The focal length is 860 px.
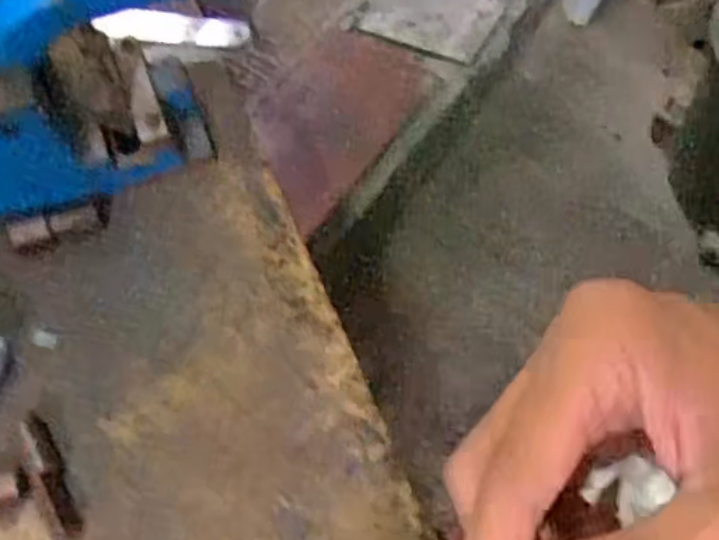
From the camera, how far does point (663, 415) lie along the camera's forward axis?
0.203m

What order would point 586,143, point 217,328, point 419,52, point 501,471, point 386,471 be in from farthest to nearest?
1. point 586,143
2. point 419,52
3. point 217,328
4. point 386,471
5. point 501,471

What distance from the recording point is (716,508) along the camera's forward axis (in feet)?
0.645

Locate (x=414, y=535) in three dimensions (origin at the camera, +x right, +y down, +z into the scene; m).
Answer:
(0.033, 0.152, 0.518)

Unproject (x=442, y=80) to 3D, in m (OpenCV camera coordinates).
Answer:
(0.164, -0.374, 1.652)

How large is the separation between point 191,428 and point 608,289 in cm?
39.8

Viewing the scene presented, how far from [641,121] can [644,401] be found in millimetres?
1730

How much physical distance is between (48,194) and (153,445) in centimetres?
19.4

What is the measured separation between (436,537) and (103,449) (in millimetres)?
214

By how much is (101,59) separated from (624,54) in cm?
144.8

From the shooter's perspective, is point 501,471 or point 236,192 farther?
point 236,192

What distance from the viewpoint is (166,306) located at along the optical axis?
0.594m

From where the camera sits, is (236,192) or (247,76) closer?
(236,192)

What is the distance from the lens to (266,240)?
24.46 inches

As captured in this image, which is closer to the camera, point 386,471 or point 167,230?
point 386,471

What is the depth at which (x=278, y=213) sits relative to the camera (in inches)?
24.88

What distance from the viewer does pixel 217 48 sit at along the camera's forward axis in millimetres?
712

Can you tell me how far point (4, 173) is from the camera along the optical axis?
59.6cm

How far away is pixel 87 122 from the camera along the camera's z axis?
1.985 feet

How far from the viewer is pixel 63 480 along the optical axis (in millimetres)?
544

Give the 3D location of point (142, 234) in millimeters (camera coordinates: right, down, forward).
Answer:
(-153, -26, 614)

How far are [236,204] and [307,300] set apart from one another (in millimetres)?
97

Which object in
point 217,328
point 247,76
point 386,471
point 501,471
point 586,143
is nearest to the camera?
point 501,471
